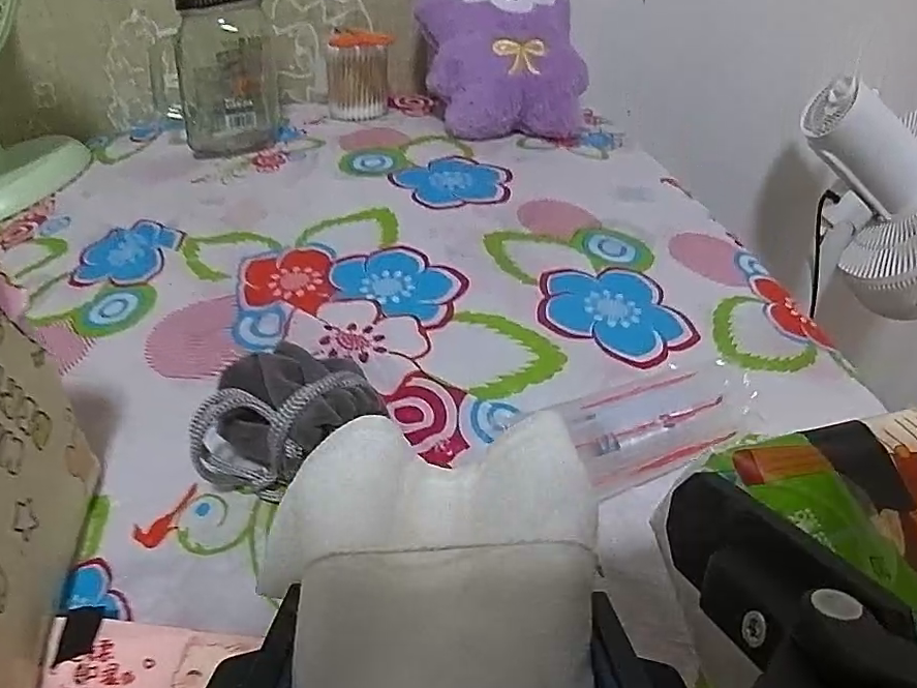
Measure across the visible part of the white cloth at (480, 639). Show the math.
True size ≈ 4.6 cm
Endpoints: (296, 644), (589, 637)
Apparent size = √((589 - 296)² + (644 - 637)²) = 293 px
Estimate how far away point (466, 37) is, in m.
0.444
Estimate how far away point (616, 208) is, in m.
0.395
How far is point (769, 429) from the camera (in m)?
0.251
